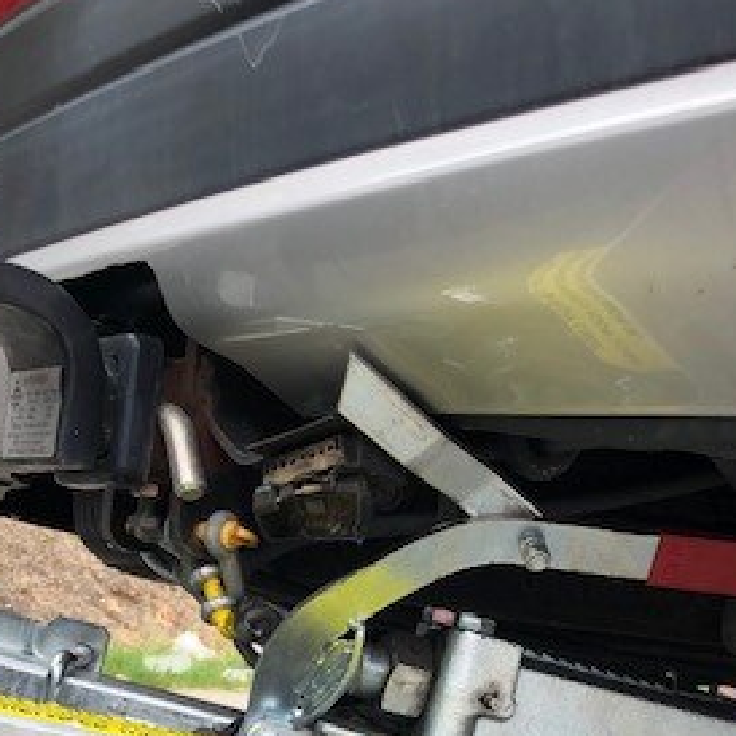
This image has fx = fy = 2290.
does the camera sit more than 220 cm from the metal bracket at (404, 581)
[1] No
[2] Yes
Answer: 1
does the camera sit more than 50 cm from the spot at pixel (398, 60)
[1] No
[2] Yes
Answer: 2
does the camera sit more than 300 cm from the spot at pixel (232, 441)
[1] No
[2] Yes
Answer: 1
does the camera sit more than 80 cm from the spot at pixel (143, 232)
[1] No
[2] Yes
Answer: 2
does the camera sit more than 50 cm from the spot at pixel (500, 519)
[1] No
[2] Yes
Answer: 2
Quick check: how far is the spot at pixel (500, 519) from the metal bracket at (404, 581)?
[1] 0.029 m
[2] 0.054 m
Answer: 2
